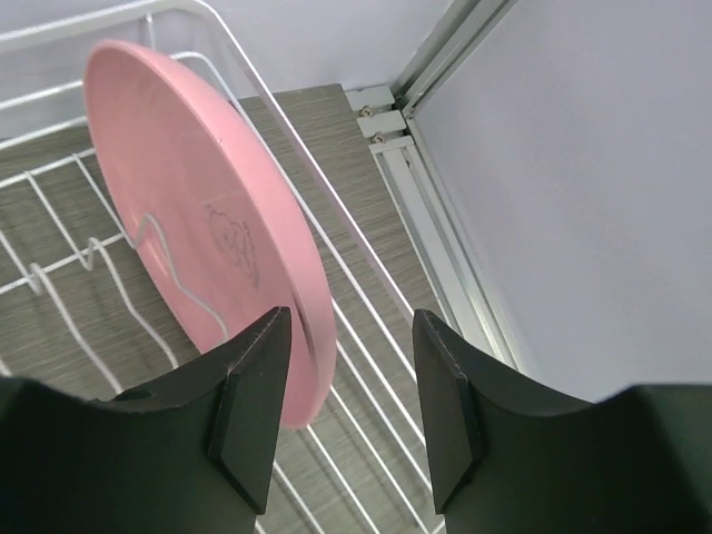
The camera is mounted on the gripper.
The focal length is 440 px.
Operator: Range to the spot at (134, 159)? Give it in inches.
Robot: Estimated at 9.5 in.
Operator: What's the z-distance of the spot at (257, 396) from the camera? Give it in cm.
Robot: Maybe 10.2 cm.
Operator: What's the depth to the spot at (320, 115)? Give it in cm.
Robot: It's 40.1 cm away.
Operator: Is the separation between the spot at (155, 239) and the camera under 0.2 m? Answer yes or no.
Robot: no
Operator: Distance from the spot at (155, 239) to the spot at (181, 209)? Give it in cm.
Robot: Around 5.4 cm, point to point.
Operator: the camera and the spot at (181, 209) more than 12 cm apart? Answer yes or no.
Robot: yes
